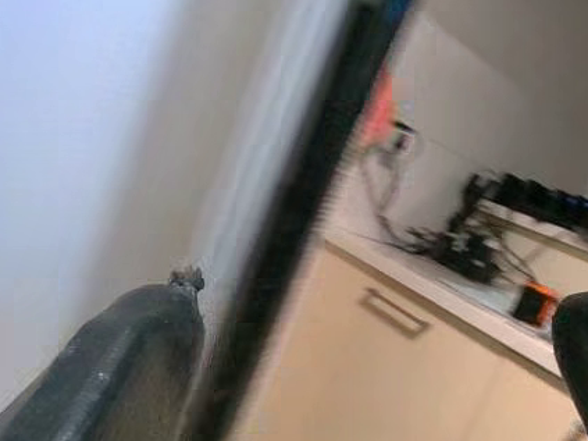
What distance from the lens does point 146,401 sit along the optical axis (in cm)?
7.4

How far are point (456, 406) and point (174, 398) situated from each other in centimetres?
88.1

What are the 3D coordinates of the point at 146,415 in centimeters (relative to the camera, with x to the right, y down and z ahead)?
(-1.9, 2.6, 7.5)

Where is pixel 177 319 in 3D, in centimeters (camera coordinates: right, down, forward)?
(-1.8, 1.5, 8.6)

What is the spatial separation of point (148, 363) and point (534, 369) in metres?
0.851

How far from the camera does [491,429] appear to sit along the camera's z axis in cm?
83.7

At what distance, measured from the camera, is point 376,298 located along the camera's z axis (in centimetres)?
101.5

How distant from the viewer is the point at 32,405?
0.205 feet

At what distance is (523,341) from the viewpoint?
82.3cm

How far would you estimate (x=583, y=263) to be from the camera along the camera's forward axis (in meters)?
0.979

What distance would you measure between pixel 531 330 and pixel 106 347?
2.968ft

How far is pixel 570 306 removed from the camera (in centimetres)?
9.5

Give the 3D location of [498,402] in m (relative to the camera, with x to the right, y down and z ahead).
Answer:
(0.313, 0.280, 0.838)

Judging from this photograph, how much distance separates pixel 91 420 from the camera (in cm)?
6.1

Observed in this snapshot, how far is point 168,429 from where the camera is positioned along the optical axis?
86 millimetres

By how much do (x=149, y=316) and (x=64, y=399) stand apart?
1.9 centimetres
